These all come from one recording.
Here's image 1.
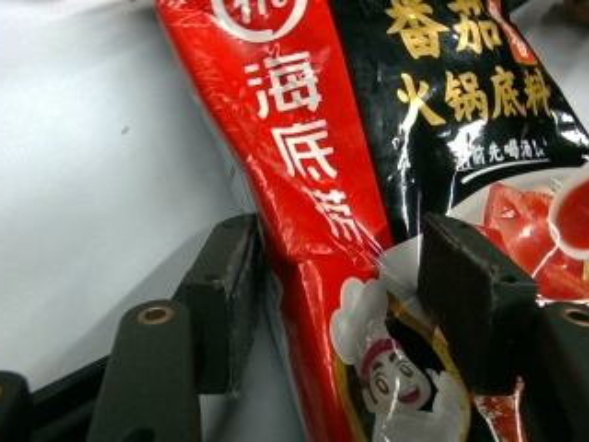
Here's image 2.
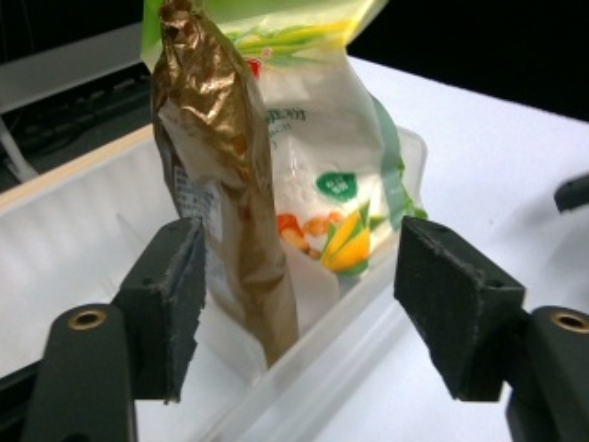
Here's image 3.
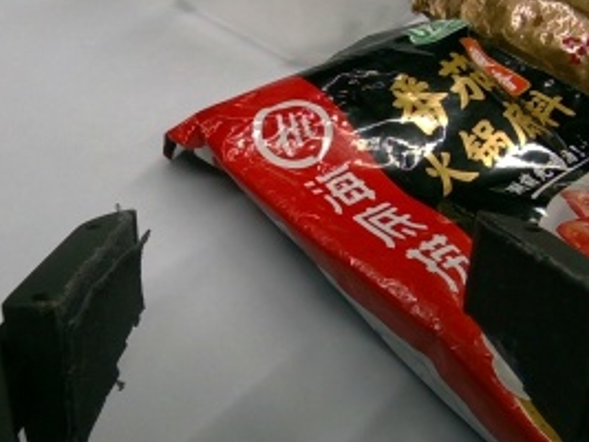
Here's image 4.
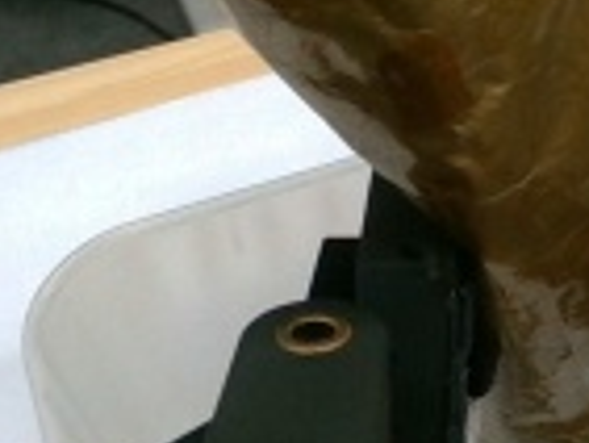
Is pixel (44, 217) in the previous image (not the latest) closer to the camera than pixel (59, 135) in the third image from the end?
yes
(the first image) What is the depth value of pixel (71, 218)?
10.7 cm
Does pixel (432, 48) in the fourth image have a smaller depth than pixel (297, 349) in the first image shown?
yes
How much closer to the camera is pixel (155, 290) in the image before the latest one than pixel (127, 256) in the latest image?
5.1 cm
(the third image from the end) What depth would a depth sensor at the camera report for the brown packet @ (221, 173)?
13.6 cm
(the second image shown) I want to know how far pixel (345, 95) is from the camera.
18.0 cm
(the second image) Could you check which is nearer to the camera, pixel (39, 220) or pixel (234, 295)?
pixel (234, 295)
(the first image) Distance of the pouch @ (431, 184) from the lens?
10.0 cm
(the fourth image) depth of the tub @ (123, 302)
21.0 cm
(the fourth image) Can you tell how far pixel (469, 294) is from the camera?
7.9 cm
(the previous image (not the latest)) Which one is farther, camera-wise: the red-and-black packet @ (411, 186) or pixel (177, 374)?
the red-and-black packet @ (411, 186)
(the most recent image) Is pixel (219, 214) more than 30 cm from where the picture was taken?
no
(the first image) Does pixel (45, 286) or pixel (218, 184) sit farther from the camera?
pixel (218, 184)
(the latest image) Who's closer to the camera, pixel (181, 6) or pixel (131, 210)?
pixel (131, 210)
